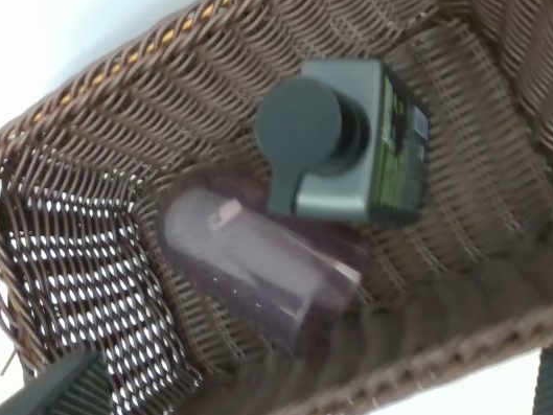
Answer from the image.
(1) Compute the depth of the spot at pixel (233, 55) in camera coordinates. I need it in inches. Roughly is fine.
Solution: 12 in
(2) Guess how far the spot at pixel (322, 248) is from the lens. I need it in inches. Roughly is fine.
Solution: 12 in
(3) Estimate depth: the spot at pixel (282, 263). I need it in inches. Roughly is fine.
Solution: 12 in
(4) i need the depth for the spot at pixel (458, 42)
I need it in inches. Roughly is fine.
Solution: 12 in
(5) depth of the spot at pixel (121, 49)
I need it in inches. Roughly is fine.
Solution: 11 in
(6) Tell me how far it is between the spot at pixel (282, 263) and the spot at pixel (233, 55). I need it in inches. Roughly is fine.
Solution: 4 in
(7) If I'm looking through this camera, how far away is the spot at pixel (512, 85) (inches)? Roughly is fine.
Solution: 12 in
